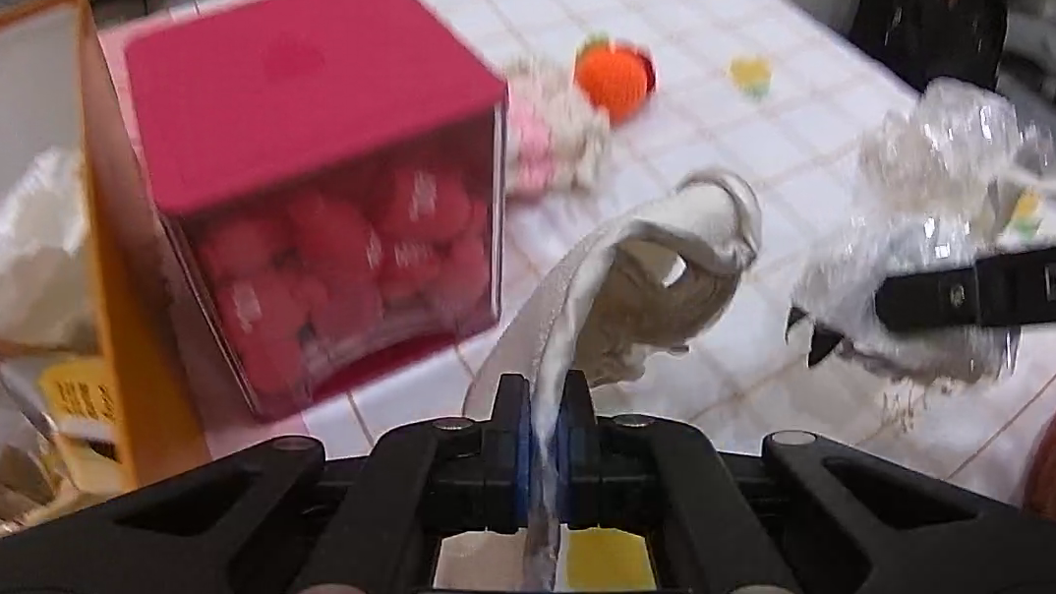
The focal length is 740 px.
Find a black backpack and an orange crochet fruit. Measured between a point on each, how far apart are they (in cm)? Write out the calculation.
Black backpack: at (931, 9), depth ~ 83.1 cm
Orange crochet fruit: at (615, 75), depth ~ 40.9 cm
Gap in the image plane ~ 49.3 cm
Depth gap = 83.1 - 40.9 = 42.2 cm
Distance = sqrt(gap in the image plane**2 + depth gap**2) = sqrt(49.3**2 + 42.2**2) = 64.9 cm
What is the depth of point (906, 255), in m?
0.214
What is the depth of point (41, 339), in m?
0.215
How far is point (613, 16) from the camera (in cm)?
51.5
